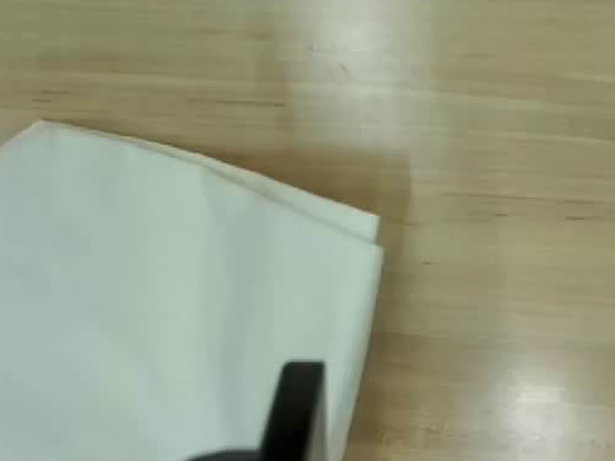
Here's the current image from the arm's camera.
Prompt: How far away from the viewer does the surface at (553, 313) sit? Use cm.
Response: Roughly 33.5 cm from the viewpoint.

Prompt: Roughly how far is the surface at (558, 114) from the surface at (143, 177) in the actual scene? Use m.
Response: Looks like 0.156 m.

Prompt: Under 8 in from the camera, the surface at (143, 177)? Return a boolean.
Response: false

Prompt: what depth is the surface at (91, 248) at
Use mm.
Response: 363 mm, roughly.

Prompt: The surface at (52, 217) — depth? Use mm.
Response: I'd say 362 mm.

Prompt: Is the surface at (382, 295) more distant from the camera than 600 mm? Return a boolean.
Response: false

